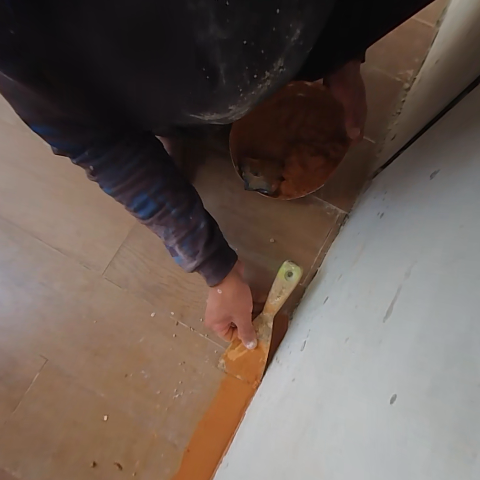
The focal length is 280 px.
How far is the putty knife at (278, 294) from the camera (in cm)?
40.9
